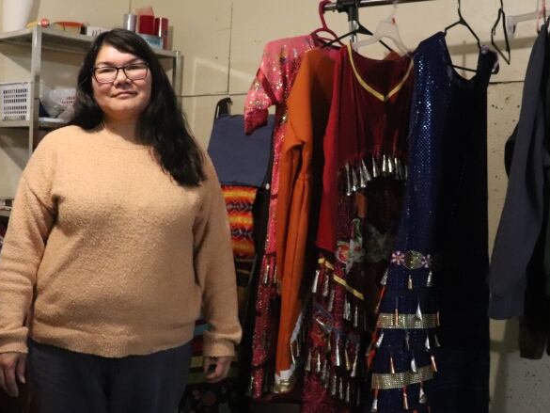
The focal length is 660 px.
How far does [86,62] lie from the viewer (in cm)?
157

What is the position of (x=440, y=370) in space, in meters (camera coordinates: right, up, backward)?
(0.45, -0.44, -1.77)

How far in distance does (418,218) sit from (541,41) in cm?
52

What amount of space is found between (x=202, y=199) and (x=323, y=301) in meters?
0.48

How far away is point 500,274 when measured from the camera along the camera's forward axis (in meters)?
1.55

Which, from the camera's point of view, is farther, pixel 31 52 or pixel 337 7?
pixel 31 52

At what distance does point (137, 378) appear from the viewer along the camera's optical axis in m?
1.49

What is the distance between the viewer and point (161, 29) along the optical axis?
2911 mm

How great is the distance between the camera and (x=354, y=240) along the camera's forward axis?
1.85 meters

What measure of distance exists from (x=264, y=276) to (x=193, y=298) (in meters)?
0.43

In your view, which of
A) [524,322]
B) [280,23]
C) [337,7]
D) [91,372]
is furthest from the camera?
[280,23]

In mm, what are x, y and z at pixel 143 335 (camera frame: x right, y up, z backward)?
(-290, -284, -1470)

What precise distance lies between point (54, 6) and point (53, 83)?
32 cm

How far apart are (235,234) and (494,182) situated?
2.94ft

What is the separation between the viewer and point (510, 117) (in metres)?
2.08

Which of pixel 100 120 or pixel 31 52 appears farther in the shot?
pixel 31 52

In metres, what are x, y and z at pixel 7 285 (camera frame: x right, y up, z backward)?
(-0.56, -0.17, -1.41)

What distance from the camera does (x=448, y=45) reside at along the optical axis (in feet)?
7.15

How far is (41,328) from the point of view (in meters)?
1.46

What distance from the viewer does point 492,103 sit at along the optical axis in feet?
6.94

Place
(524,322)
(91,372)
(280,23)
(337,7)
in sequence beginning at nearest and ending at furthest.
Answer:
(91,372) < (524,322) < (337,7) < (280,23)

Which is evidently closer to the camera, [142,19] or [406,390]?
[406,390]

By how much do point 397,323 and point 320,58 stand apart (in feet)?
2.63
